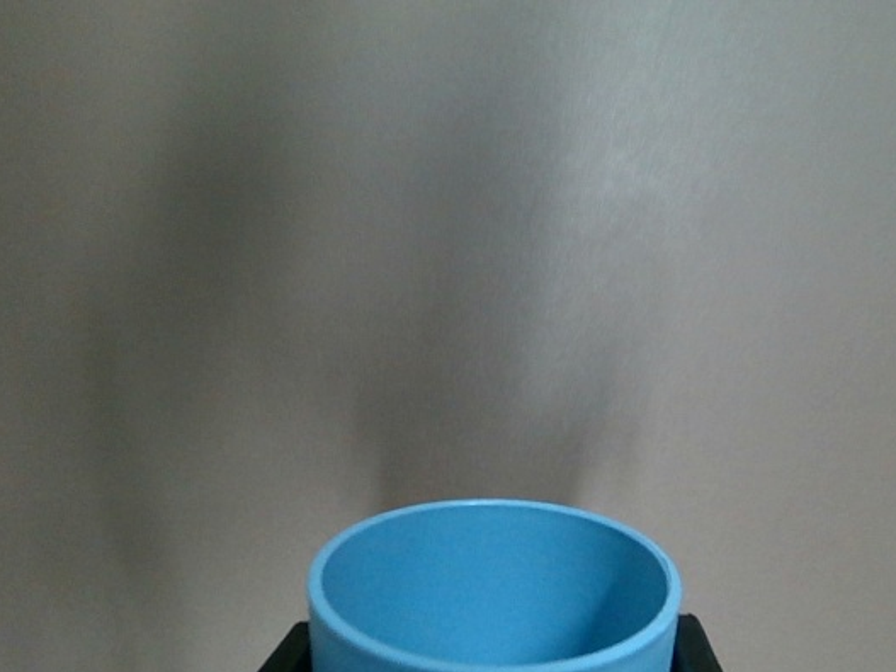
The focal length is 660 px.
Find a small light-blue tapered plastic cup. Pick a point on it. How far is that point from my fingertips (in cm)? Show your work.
Where the fingertips would meet: at (498, 650), depth: about 16.4 cm
Small light-blue tapered plastic cup: at (493, 633), depth: about 18.1 cm
Forward = object depth - fingertip depth = 18.1 - 16.4 = 1.7 cm
Right of the fingertips: about -0.2 cm
Down from the fingertips: about 0.2 cm
Straight-line distance = sqrt(forward^2 + right^2 + down^2) = sqrt(1.7^2 + (-0.2)^2 + 0.2^2) = 1.7 cm
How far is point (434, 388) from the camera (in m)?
0.225
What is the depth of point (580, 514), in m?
0.174
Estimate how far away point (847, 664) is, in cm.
23.7
